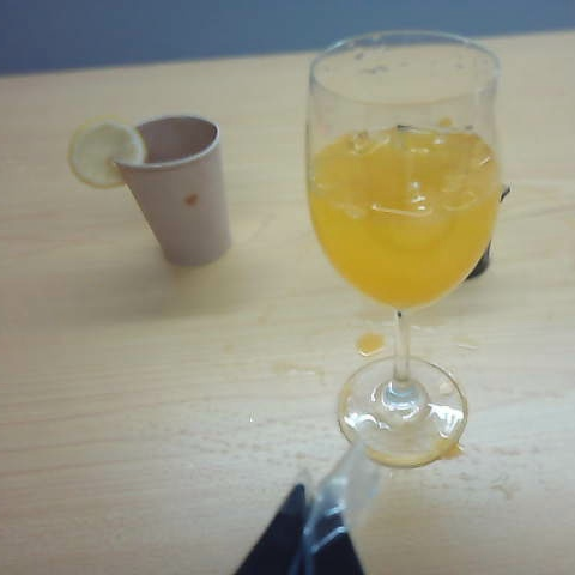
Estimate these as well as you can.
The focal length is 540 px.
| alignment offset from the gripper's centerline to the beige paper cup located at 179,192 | 12.0 cm to the left / 4.3 cm down |
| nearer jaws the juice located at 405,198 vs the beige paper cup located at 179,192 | the juice |
